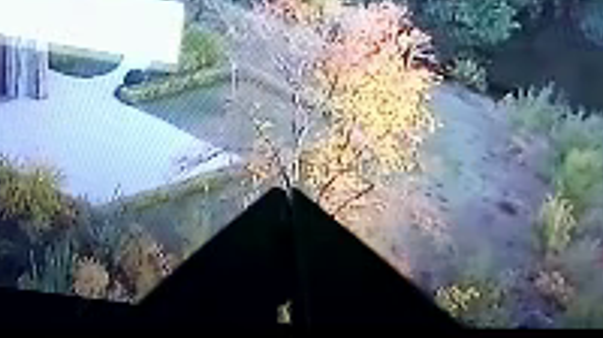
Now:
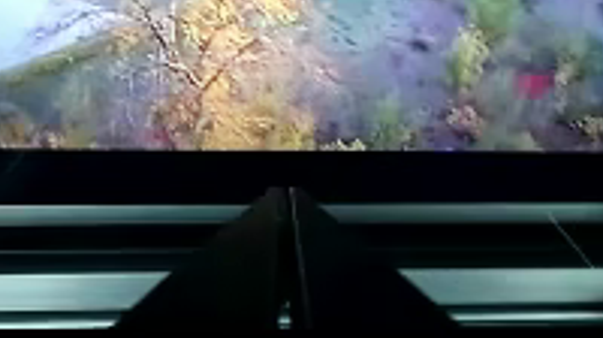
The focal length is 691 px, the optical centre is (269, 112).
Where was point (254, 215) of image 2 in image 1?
on the gripper
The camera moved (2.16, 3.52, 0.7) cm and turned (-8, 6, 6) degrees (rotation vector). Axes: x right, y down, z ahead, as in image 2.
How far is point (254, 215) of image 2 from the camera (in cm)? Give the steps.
Same point in image 1: it moves with the camera, so can't triangulate
Depth by eye ≈ 14.4 cm
